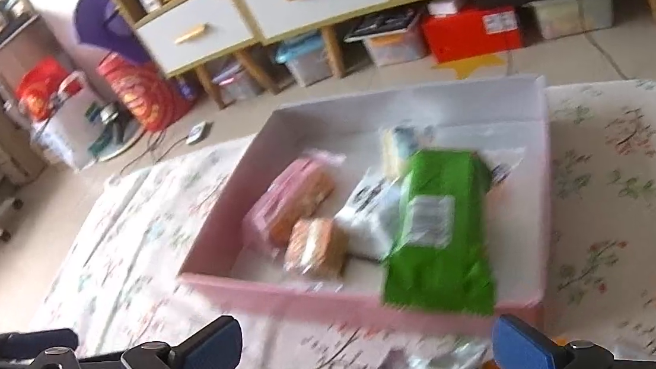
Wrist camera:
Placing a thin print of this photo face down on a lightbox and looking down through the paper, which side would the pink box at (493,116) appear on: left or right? Left
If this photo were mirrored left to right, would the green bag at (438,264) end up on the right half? No
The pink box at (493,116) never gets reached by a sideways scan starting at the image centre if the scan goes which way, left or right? Left
